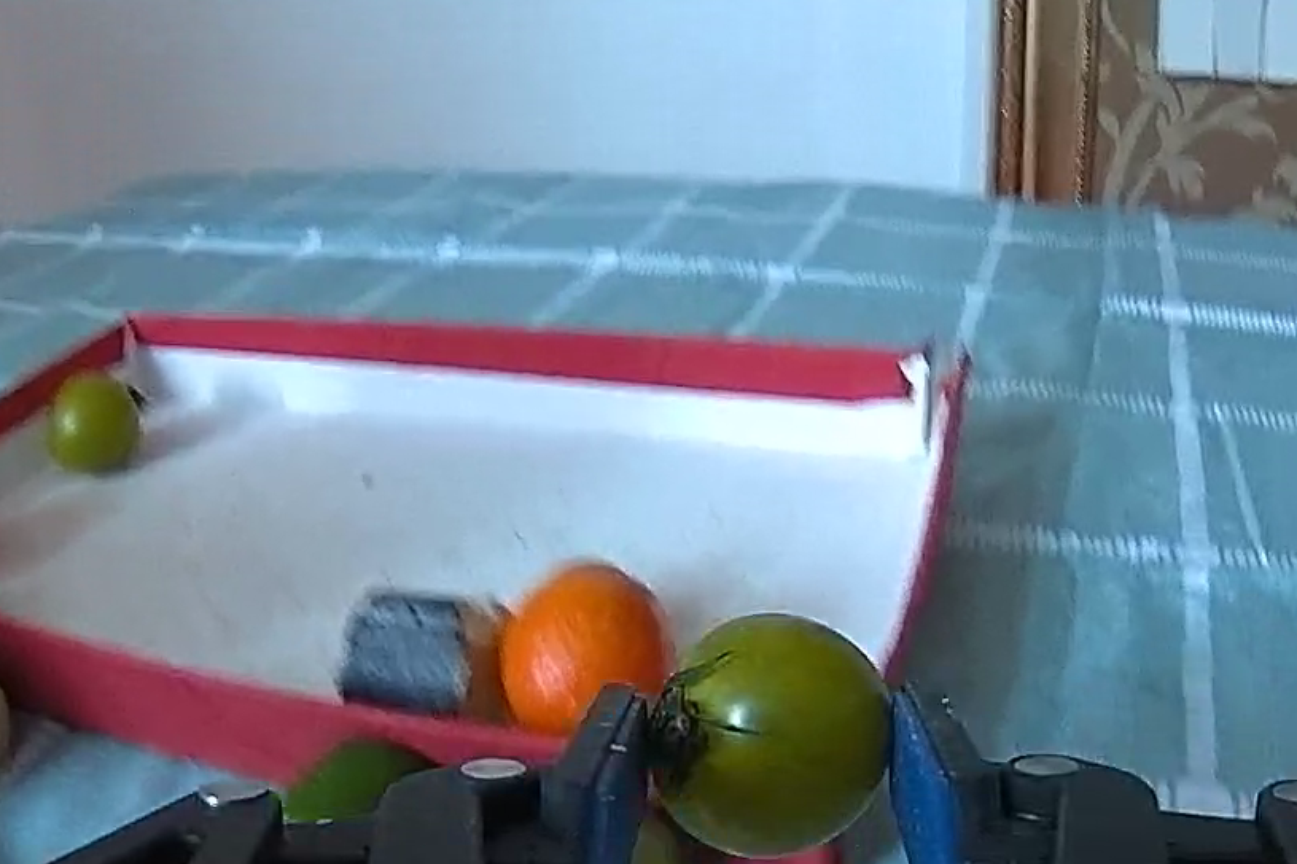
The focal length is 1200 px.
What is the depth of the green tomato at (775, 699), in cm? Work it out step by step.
Real size ~ 2.8 cm
Opposite edges: (769, 854), (779, 614)
Apparent size = sqrt((779 - 769)**2 + (854 - 614)**2) = 240 px
Distance from the camera = focal length * real size / apparent size = 1200 * 2.8 / 240 = 14.0 cm
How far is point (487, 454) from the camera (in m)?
0.38
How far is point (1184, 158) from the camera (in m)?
0.87
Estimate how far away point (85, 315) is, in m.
0.53
